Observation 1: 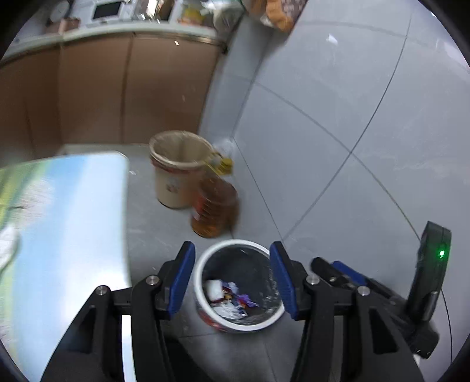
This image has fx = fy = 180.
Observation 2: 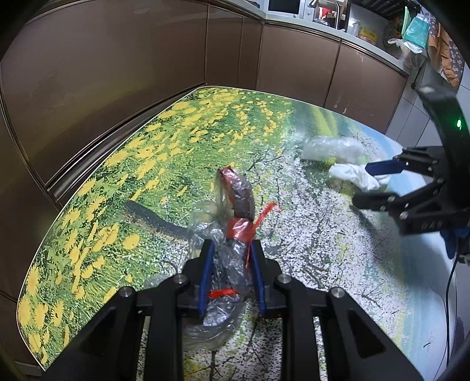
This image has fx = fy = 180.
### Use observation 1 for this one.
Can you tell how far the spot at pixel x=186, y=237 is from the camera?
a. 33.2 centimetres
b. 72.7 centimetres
b

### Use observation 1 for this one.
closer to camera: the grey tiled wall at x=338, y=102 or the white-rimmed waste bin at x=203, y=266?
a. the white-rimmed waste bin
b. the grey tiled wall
b

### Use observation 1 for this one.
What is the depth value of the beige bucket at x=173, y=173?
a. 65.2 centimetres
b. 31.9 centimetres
a

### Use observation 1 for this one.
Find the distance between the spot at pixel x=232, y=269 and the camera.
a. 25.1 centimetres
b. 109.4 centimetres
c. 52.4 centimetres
c

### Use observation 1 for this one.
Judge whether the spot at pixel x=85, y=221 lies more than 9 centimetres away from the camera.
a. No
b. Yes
b

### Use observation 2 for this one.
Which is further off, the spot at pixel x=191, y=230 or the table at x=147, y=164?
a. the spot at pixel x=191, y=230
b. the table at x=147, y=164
b

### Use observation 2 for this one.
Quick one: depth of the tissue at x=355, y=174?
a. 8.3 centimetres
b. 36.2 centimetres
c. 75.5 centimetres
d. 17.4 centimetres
d

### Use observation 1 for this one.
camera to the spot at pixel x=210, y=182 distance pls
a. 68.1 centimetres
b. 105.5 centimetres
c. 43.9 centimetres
a

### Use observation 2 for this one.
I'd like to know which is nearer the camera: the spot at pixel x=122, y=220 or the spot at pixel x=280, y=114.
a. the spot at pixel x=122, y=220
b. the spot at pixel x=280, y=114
a

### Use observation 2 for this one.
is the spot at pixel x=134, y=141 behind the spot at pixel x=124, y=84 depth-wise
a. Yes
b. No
b

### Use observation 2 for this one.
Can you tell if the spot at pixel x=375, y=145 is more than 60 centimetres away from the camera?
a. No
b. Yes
a

